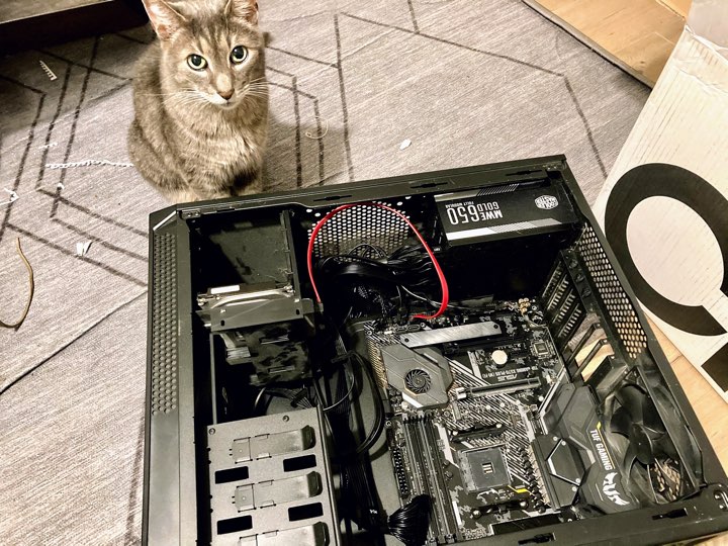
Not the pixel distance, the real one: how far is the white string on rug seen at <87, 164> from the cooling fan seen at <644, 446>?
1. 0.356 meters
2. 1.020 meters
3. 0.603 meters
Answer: 2
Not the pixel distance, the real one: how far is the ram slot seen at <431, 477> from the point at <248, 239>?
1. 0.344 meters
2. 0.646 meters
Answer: 1
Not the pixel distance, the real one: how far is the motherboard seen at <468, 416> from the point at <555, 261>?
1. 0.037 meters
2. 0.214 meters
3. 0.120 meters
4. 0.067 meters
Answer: 2
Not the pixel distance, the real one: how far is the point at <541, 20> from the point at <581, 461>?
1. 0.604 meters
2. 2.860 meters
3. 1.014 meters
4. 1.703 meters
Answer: 3
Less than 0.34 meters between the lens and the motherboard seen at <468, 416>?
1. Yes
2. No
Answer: 2
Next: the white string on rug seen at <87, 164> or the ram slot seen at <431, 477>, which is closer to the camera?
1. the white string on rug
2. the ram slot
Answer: 2
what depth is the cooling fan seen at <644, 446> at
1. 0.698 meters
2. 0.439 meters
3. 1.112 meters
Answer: 1
